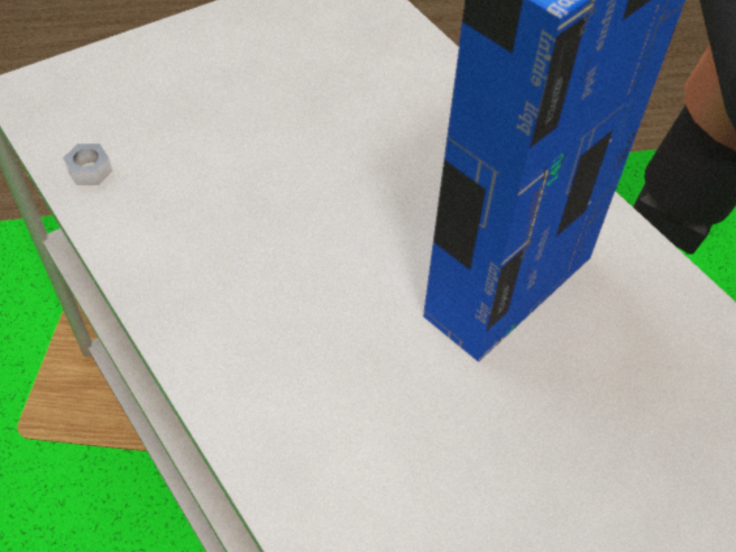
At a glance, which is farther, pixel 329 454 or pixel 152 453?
pixel 152 453

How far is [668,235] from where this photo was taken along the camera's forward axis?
0.61m

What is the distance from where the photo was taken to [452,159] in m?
0.32

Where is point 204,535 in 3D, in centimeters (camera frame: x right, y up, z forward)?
(-11.1, -17.8, 61.7)

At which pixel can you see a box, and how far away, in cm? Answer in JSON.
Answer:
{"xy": [543, 123], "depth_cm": 28.2}

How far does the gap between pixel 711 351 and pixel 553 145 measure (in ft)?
0.53

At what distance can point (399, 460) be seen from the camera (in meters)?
0.37

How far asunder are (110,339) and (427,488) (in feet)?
0.88

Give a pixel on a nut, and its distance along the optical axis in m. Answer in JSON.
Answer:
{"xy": [85, 157], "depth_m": 0.458}

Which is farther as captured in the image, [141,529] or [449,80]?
[141,529]

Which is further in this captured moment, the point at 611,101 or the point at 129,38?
the point at 129,38

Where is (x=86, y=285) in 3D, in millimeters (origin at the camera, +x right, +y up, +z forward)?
(-179, -6, 578)

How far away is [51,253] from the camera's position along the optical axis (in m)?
0.59

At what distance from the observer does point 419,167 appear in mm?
466

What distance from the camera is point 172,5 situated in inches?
91.99

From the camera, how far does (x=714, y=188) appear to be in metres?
0.56

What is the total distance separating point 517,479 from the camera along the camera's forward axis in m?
0.36

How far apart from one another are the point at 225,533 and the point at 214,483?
2.9 centimetres

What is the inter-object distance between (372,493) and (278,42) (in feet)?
0.93
